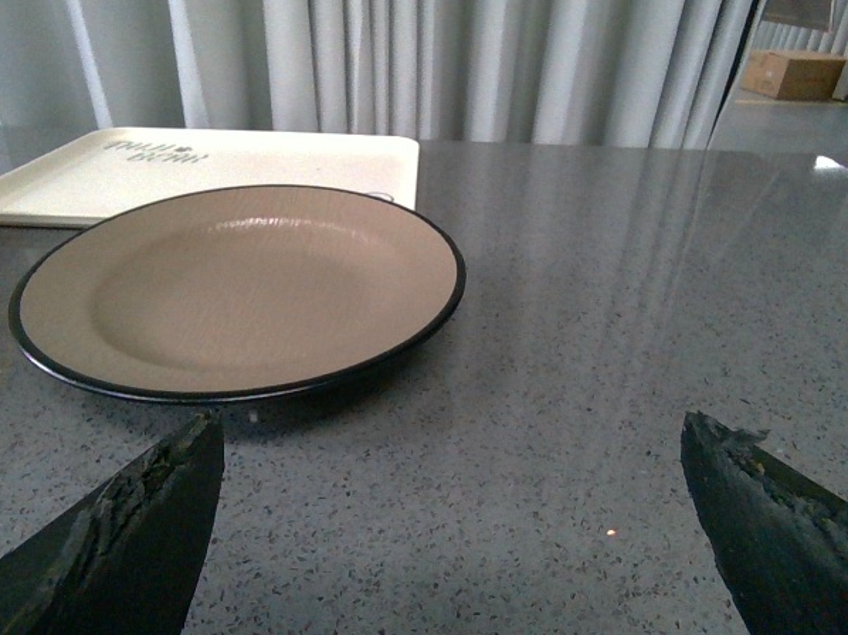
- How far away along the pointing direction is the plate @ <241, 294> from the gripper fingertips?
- 21.5 centimeters
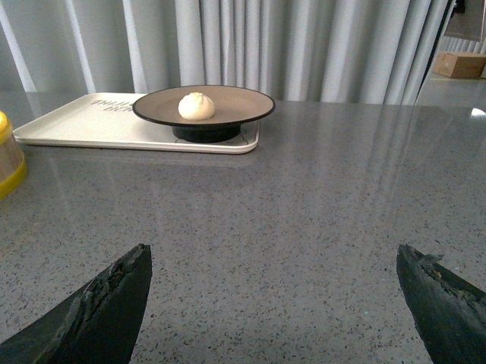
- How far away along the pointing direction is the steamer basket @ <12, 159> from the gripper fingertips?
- 24.8 centimeters
